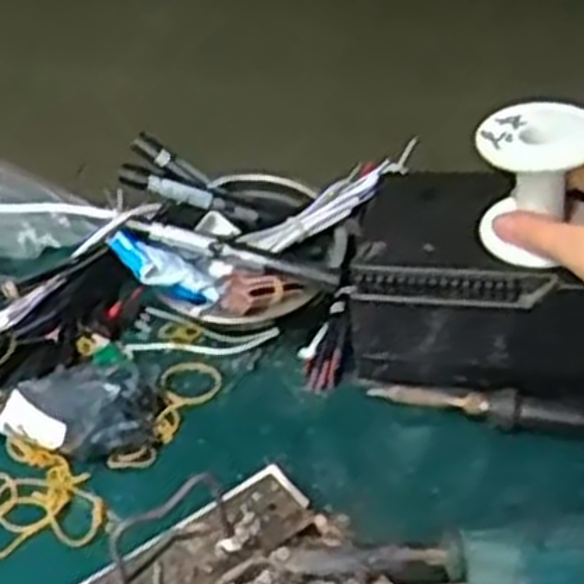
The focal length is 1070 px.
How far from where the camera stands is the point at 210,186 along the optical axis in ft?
2.354

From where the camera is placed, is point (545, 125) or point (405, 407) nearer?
point (545, 125)

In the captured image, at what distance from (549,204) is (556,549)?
0.190 metres

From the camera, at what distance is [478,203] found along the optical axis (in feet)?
2.067

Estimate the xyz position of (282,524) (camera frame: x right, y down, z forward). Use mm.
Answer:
(-5, 116, 550)

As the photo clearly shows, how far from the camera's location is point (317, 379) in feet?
2.131

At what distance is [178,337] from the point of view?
679mm

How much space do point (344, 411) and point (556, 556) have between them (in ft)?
0.550

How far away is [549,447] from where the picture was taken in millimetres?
602

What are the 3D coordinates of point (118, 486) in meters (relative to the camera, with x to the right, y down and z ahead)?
(-0.098, 0.109, 0.611)

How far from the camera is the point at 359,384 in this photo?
64.9cm

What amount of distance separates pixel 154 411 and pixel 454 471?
0.173 m

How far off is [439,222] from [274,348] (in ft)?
0.423

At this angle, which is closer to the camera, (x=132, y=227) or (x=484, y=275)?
(x=484, y=275)

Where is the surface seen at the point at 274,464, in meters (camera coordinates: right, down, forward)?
(-0.010, 0.094, 0.594)

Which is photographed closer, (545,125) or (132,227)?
(545,125)

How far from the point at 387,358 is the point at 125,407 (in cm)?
15.5

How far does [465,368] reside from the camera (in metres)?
0.626

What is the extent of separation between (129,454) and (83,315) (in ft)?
0.360

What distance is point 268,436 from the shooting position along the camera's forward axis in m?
0.625

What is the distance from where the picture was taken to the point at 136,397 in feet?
2.042
